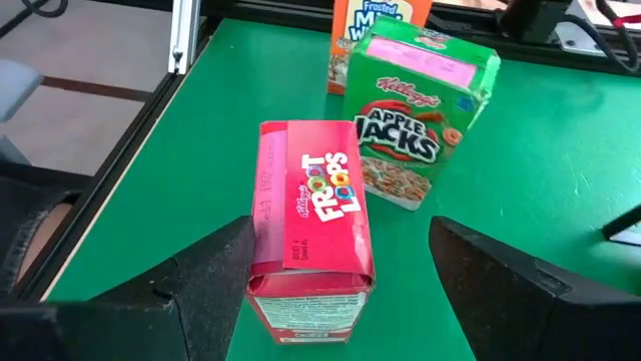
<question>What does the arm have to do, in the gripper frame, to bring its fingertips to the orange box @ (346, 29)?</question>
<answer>right by 0.4 inches, up by 3.0 inches and forward by 7.7 inches</answer>
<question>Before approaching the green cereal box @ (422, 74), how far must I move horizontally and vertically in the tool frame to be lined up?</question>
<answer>right by 1.6 inches and up by 1.9 inches</answer>
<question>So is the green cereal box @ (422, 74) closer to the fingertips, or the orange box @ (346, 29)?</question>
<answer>the green cereal box</answer>
